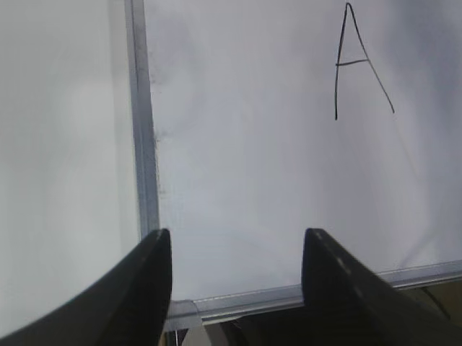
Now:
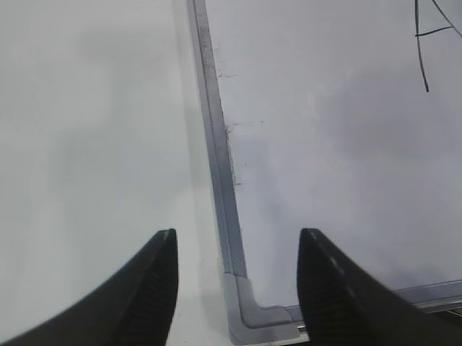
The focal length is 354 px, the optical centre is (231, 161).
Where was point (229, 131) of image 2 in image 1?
[157, 140]
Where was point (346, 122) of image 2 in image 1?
[264, 142]
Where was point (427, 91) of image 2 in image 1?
[335, 120]
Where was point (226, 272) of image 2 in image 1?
hidden
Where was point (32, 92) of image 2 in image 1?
out of view
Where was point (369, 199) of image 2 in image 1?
[273, 213]
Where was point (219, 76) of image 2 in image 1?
[152, 81]
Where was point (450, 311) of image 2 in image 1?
hidden
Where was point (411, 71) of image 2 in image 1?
[325, 98]
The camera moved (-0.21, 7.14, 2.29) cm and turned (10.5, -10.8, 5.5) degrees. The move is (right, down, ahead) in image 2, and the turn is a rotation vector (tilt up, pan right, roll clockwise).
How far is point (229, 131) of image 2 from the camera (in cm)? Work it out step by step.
Match in image 1: (157, 140)
Lens distortion: small
Without the rotation = (157, 140) rotated by (-10.5, 10.8, -5.5) degrees = (226, 209)
Shift in y = 209 − 131 = 78 px
Pixels from centre = 209 − 161 = 48 px
Depth = (focal length × move down − pixels from centre × move ahead) ÷ shift = (354 × 7.14 − 48 × 2.29) ÷ 78 = (2527.56 − 109.92) ÷ 78 = 2417.64 ÷ 78 = 31.0 cm
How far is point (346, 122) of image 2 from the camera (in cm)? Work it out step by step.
Match in image 1: (264, 142)
Lens distortion: small
Without the rotation = (264, 142) rotated by (-10.5, 10.8, -5.5) degrees = (335, 201)
Shift in y = 201 − 122 = 79 px
Pixels from centre = 201 − 161 = 40 px
Depth = (focal length × move down − pixels from centre × move ahead) ÷ shift = (354 × 7.14 − 40 × 2.29) ÷ 79 = (2527.56 − 91.6) ÷ 79 = 2435.96 ÷ 79 = 30.8 cm
